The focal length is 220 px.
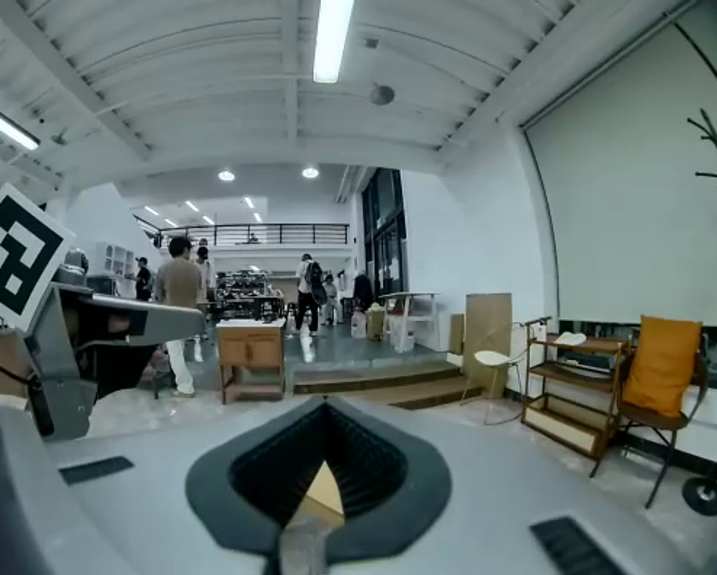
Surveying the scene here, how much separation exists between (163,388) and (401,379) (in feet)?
8.48

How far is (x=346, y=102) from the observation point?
1823 millimetres

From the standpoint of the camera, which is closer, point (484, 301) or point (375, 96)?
point (375, 96)

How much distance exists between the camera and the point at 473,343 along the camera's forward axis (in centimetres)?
231.0

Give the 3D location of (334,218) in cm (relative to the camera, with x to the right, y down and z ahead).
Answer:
(-60.6, -183.2, 562.9)

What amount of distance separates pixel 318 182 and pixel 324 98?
157.73 inches

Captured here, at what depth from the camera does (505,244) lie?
6.467 feet

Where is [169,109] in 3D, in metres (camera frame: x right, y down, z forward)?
(-1.800, -1.804, 1.313)

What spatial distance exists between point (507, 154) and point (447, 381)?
2358 mm

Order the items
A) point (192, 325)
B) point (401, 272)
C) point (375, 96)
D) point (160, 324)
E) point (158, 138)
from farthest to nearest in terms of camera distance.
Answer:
point (401, 272), point (158, 138), point (375, 96), point (192, 325), point (160, 324)

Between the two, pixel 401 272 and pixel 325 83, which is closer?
pixel 325 83

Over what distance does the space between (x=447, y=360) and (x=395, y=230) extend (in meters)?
3.37

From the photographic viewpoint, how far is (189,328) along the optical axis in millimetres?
154

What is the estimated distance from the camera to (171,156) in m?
1.82

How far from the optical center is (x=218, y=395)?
1.83m

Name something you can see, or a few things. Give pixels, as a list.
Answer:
- table (324, 494)

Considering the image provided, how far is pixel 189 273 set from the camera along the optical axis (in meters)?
1.69

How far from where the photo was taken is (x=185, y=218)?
4.68 meters
